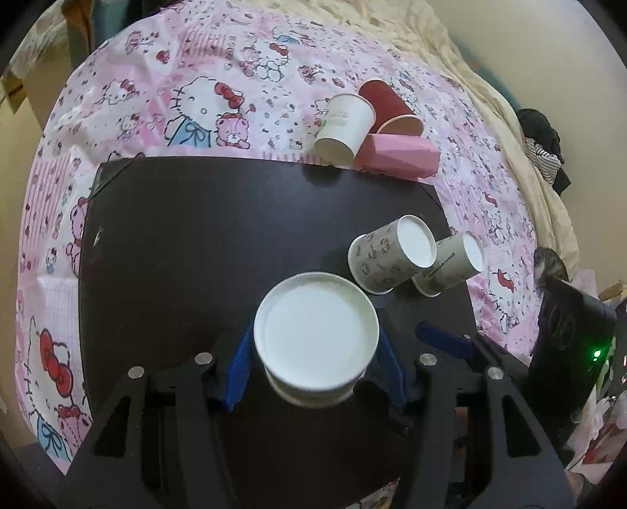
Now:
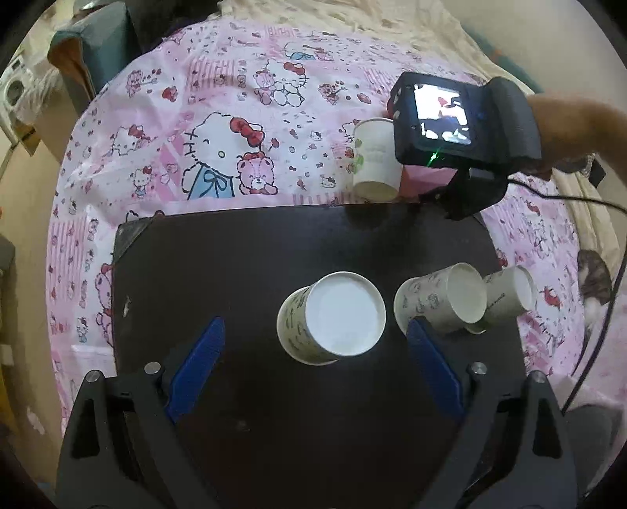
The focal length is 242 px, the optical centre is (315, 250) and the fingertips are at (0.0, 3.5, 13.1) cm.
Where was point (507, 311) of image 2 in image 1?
[457, 271]
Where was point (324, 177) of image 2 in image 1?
[293, 141]
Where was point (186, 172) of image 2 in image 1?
[170, 122]
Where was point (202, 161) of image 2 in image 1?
[186, 114]
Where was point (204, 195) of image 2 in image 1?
[184, 143]
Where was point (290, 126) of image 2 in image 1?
[268, 96]
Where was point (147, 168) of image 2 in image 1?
[135, 115]
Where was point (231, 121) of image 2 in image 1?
[215, 84]
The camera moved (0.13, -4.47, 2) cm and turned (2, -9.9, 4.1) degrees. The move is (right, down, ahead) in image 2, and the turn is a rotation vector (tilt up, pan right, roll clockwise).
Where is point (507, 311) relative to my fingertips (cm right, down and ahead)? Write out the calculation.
Match in image 1: (457, 271)
Lens distortion: too large to triangulate
Depth ≈ 18.3 cm
Right of the camera ≈ 19.7 cm
Down from the camera ≈ 6.2 cm
From the fingertips = (right, down, depth) - fingertips = (19.7, 6.2, 18.3) - (0.0, 3.5, 13.1) = (19.7, 2.7, 5.2) cm
If I closed now, would that point be between the fingertips? no
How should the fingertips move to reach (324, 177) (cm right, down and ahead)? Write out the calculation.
Match in image 1: (293, 141)
Lens distortion: too large to triangulate
Depth ≈ 27.7 cm
Right of the camera ≈ 1.1 cm
Down from the camera ≈ -8.7 cm
From the fingertips = (right, down, depth) - fingertips = (1.1, -8.7, 27.7) - (0.0, 3.5, 13.1) = (1.1, -12.2, 14.6) cm
If I closed now, would that point be between the fingertips? no
